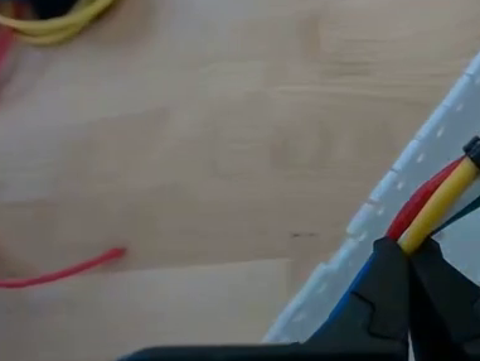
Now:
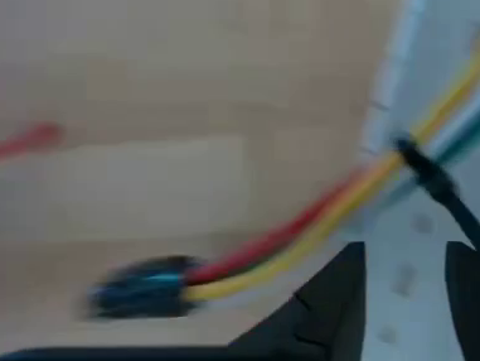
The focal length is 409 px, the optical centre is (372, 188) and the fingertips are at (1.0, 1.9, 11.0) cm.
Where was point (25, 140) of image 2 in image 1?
[99, 261]
